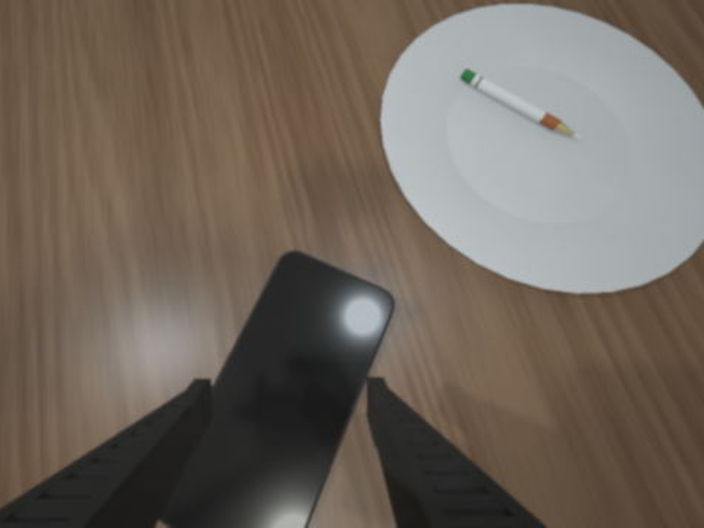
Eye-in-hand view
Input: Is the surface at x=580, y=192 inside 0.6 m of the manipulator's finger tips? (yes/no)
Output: yes
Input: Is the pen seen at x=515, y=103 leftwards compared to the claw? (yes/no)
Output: no
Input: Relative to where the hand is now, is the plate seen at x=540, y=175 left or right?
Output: right
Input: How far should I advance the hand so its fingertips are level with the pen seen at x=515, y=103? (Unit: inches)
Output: 4.9 in
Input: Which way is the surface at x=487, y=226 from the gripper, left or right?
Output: right
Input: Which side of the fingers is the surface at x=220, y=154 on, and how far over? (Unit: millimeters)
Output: 56 mm to the left
